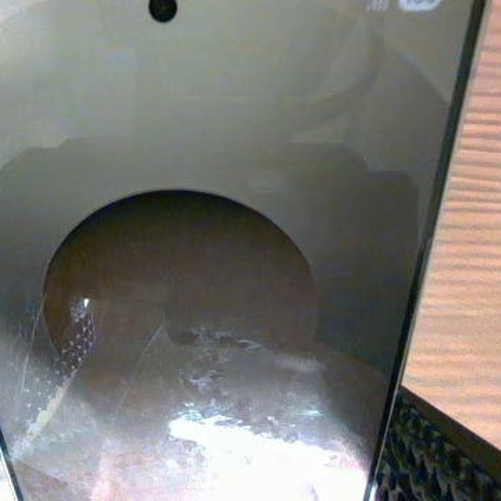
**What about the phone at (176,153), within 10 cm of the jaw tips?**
yes

